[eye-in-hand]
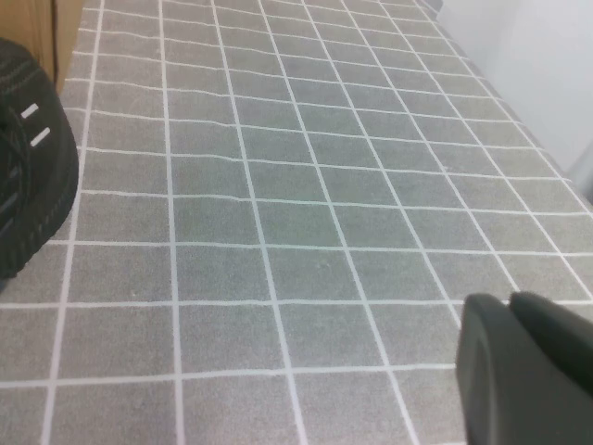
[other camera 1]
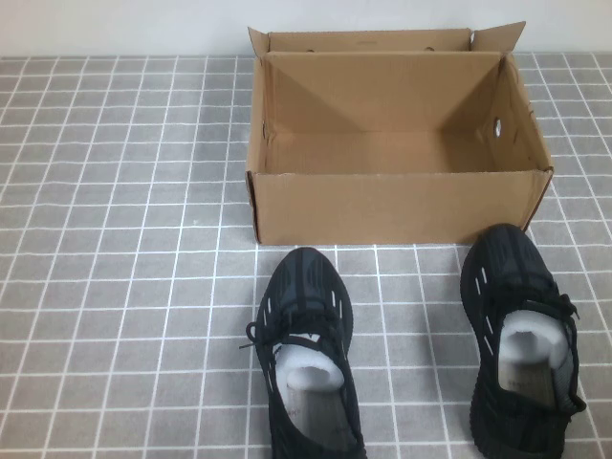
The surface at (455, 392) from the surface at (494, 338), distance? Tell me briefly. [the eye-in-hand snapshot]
0.219 meters
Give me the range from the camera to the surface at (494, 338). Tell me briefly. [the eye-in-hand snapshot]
That's 0.096 meters.
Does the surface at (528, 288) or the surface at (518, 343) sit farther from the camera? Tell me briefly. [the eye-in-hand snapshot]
It's the surface at (528, 288).
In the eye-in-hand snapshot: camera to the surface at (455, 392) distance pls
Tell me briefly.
Looks like 0.297 meters.
